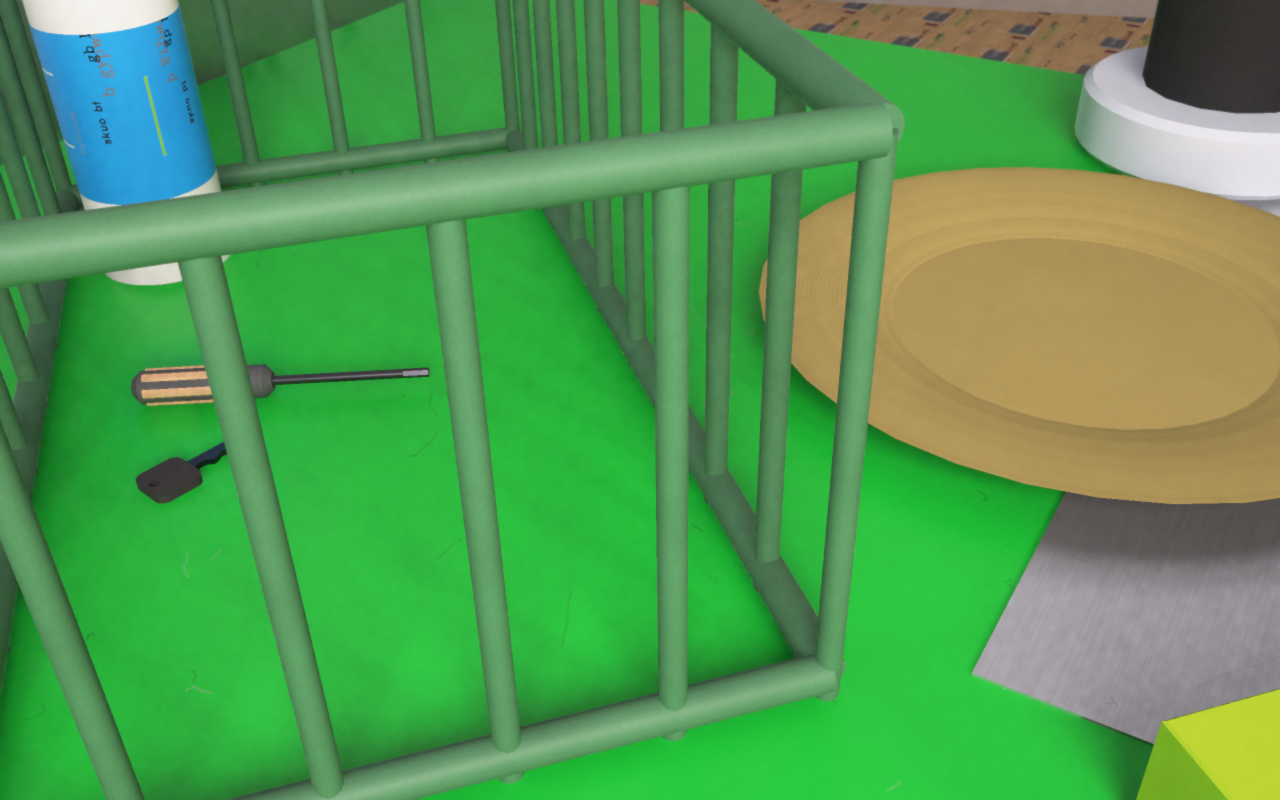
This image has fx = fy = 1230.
**Depth of the screwdriver at pixel <262, 378> from the viewer, in cm?**
Somewhere near 47.4 cm.

**Depth of the key at pixel <177, 475> from the viewer, in cm?**
Somewhere near 43.7 cm.

**Depth of the plate at pixel <1064, 330> from the viewer, in cm?**
Somewhere near 50.5 cm.

**Depth of pixel <530, 443> from the viewer, in cm?**
Somewhere near 45.5 cm.

